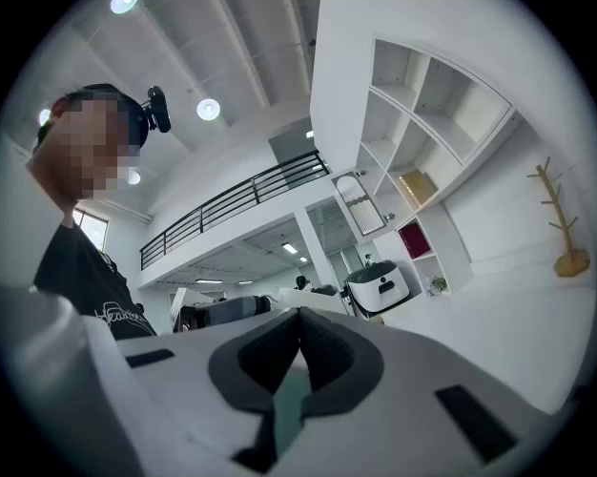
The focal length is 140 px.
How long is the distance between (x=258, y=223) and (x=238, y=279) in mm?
4299

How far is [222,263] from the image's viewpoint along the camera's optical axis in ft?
13.32

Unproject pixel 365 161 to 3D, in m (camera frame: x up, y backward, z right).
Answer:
(0.667, -1.093, 0.580)

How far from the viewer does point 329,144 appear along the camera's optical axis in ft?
6.49

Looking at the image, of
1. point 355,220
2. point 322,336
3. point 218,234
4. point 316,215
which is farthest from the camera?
point 316,215

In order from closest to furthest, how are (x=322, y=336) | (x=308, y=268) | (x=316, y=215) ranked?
(x=322, y=336) < (x=316, y=215) < (x=308, y=268)

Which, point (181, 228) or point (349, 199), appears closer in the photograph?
point (349, 199)

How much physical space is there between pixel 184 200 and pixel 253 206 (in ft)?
7.73

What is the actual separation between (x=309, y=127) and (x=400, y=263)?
12.902 feet

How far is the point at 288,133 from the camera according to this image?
11.167 ft

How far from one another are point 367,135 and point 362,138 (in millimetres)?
40

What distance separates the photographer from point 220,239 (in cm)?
261.7

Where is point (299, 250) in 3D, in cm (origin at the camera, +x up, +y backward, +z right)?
(-40.6, -487.1, 4.8)

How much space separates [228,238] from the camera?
101.77 inches

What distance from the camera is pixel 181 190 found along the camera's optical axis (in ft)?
11.07

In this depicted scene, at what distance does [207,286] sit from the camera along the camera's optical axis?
16.746 ft

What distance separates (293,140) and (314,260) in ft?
10.75

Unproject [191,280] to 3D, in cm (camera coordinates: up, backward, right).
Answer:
(-148.8, -428.7, -377.3)

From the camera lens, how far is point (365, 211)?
1.02 meters

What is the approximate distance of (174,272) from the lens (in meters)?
2.92

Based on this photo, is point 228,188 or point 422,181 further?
point 228,188

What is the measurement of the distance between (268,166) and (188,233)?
2541 millimetres

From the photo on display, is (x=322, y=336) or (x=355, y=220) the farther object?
(x=355, y=220)
